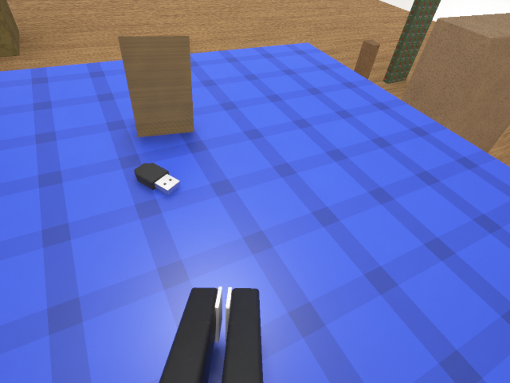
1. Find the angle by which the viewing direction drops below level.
~44 deg.
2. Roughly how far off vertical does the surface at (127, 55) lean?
~0 deg.
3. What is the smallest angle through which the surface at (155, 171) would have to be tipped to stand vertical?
~90 deg.
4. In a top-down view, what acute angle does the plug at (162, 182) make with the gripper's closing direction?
~32 deg.
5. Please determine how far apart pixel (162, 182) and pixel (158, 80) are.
~3 inches.
